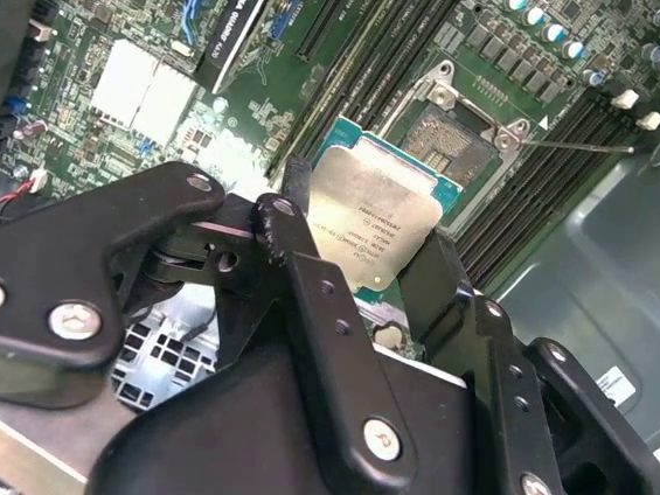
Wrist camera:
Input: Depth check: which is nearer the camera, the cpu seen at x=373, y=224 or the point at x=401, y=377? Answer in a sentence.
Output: Between the cpu seen at x=373, y=224 and the point at x=401, y=377, the lens is nearest to the point at x=401, y=377.
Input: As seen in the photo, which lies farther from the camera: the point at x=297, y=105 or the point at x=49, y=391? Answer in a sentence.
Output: From the camera's viewpoint, the farther of the point at x=297, y=105 and the point at x=49, y=391 is the point at x=297, y=105.
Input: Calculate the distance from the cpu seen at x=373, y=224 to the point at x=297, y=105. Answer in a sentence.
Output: The cpu seen at x=373, y=224 and the point at x=297, y=105 are 13.7cm apart.
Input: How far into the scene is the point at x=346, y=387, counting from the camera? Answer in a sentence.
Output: The distance from the camera to the point at x=346, y=387 is 6.6cm.
